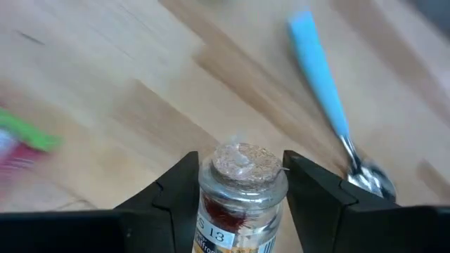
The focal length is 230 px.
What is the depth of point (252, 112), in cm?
15.4
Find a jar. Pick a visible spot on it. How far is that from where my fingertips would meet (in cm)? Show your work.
Where the fingertips would meet: pixel (246, 164), depth ≈ 10.9 cm
Jar: pixel (242, 180), depth ≈ 8.2 cm
Ahead = object depth - fingertip depth = 8.2 - 10.9 = -2.7 cm
Right of the fingertips ≈ -0.4 cm
Down from the fingertips ≈ 0.1 cm
Total distance = √(ahead² + right² + down²) = √((-2.7)² + (-0.4)² + 0.1²) = 2.7 cm
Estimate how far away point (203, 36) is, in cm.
13.9
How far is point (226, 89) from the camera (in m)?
0.148
